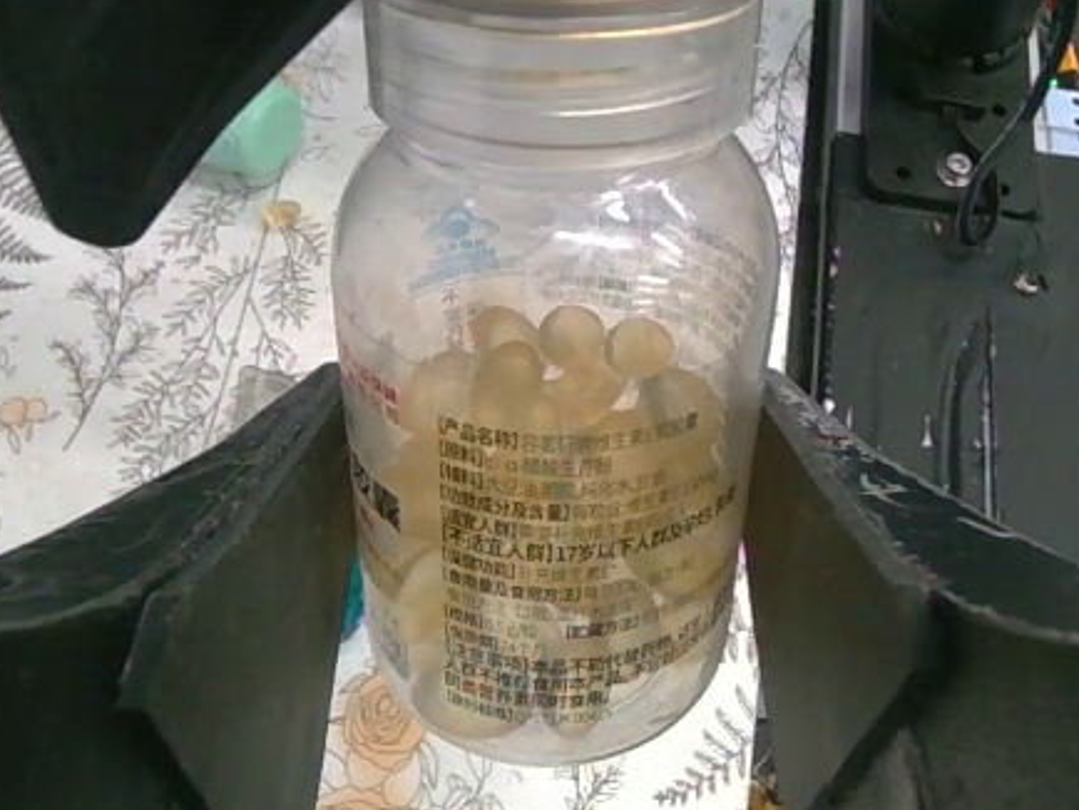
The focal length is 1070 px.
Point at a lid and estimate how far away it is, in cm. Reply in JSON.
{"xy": [563, 23], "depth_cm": 9.0}
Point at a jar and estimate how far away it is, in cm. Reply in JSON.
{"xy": [555, 247], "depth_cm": 9.9}
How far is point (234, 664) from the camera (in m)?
0.087
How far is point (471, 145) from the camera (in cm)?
9.5
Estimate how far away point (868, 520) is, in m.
0.091
